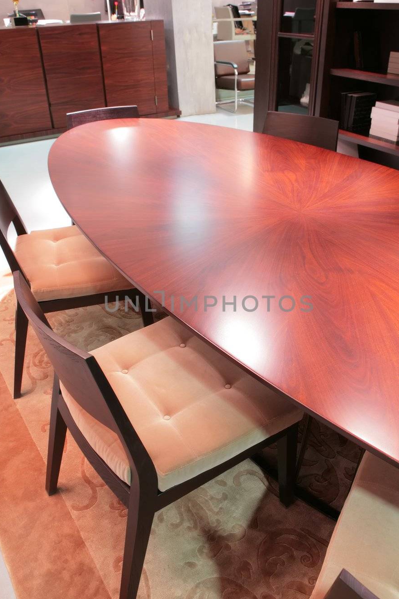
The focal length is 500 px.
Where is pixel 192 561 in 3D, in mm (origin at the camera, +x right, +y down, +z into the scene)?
(-18, 692, 1306)

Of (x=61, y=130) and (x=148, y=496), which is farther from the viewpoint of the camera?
(x=61, y=130)

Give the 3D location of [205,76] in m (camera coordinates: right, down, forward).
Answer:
(0.08, -2.70, 6.01)

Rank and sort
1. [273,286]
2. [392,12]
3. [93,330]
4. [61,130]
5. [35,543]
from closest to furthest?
[273,286]
[35,543]
[93,330]
[392,12]
[61,130]

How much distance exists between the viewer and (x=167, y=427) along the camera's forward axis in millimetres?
1095

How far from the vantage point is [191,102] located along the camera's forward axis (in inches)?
238

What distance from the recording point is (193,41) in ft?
18.8

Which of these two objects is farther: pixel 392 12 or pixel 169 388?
pixel 392 12

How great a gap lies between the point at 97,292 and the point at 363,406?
1157 millimetres

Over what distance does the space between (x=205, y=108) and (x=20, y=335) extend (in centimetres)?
506

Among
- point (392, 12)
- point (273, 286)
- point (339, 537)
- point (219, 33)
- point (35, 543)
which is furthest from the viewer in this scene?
point (219, 33)

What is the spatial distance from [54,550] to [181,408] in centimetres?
60

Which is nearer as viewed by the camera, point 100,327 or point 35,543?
point 35,543

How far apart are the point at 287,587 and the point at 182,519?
1.12 ft

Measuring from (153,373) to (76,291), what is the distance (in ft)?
2.01

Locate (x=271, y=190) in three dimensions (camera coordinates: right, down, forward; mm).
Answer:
(247, -374, 1692)

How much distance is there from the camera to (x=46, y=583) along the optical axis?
50.3 inches

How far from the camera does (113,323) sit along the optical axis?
2317mm

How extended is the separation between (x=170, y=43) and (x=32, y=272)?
4866mm

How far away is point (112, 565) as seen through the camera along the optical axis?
4.30ft

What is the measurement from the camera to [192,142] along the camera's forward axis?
226 centimetres

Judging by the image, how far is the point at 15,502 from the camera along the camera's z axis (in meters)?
1.50

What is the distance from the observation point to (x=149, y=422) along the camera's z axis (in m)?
1.11
